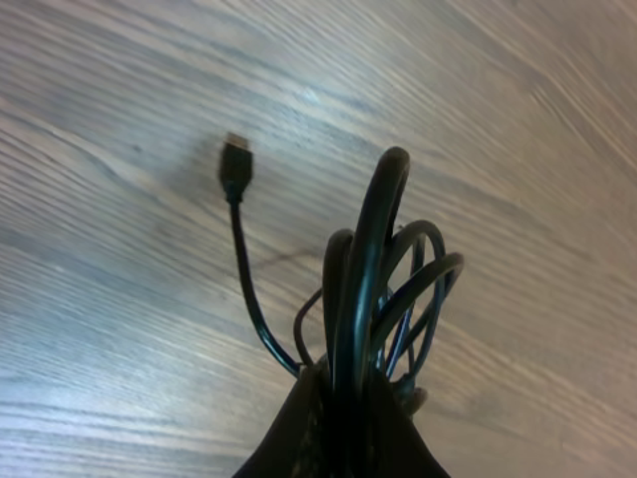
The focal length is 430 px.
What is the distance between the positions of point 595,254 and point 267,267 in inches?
12.41

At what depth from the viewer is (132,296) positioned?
31.5 cm

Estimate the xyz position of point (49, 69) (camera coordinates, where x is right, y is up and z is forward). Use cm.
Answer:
(-16.2, 10.3, 27.3)

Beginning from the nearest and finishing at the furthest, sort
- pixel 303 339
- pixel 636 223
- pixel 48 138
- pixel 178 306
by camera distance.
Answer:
1. pixel 48 138
2. pixel 178 306
3. pixel 303 339
4. pixel 636 223

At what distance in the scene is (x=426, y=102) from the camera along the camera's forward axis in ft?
1.077

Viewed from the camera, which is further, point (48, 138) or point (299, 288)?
point (299, 288)

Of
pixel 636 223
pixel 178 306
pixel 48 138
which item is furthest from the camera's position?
pixel 636 223

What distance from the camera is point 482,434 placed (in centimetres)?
41.8

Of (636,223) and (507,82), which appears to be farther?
(636,223)

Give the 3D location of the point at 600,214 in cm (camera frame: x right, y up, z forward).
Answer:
(26.9, 2.3, 38.9)

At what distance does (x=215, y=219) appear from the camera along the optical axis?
1.032 ft

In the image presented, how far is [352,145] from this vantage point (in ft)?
1.061

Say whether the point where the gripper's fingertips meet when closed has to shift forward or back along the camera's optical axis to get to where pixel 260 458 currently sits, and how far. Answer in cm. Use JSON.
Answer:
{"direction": "back", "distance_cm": 3.6}

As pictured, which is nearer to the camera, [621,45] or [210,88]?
[210,88]

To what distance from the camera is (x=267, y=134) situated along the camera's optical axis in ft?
1.013

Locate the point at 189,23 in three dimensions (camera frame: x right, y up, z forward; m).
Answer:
(-0.082, 0.139, 0.283)

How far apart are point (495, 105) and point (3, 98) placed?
1.119 feet

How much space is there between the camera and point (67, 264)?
0.987ft

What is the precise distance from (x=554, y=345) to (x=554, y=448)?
0.412 ft

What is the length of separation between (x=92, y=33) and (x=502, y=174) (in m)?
0.314

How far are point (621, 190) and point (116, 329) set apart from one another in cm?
45.3

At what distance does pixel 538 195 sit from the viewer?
1.212ft

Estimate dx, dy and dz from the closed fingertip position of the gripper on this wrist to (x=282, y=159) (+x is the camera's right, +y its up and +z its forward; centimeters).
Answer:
(-3.2, 9.1, 22.0)

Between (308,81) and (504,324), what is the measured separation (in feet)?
0.913

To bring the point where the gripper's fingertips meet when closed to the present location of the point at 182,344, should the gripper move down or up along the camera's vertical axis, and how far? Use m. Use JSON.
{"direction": "down", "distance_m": 0.045}

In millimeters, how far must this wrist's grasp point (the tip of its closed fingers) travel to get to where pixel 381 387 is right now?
16

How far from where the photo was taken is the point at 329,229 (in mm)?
334
